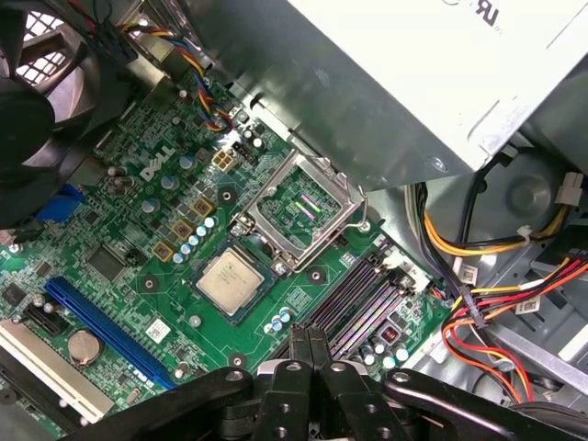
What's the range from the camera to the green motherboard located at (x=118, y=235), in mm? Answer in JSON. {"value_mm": 231}
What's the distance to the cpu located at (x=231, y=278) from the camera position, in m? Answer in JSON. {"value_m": 0.226}
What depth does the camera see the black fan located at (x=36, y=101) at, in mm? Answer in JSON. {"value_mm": 130}
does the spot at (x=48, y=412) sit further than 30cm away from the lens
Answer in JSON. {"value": false}
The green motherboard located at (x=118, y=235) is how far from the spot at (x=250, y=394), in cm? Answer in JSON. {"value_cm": 16.6}
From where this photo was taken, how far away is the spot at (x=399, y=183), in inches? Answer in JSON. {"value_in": 5.8}
